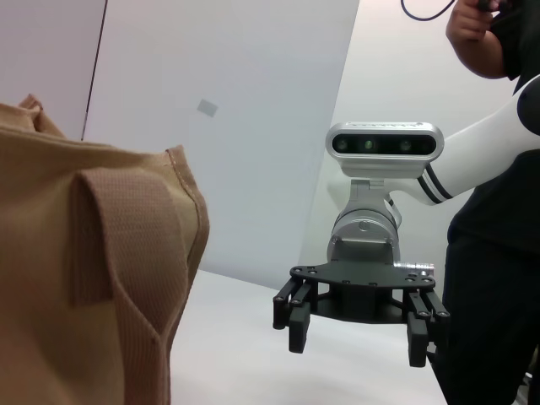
[request] Find the depth of the point at column 224, row 237. Measure in centimetres.
[reply] 110.8 cm.
[request] As seen in the photo, which lies farther from the camera: the point at column 486, row 320 or the point at column 415, row 51?
[reply] The point at column 415, row 51.
[request] The point at column 236, row 291 is how far from the camera in centimetres?
[reply] 94.8 cm.
[request] From the point at column 236, row 291, how far is the point at column 185, row 82 in centimetres?
[reply] 44.5 cm.
[request] Using depth, how far is the point at column 486, row 320 from the point at column 224, row 237 in centimetres?
[reply] 53.1 cm.
[request] Of the point at column 185, row 82 and the point at column 504, row 325, which is a longer way from the camera?
[reply] The point at column 185, row 82.
[request] The point at column 307, row 204 — depth in centimetres?
[reply] 108.0 cm.
[request] Compute the norm of the vector from the point at column 415, row 51 to the point at column 504, row 325. Measure in centimetres.
[reply] 99.8 cm.
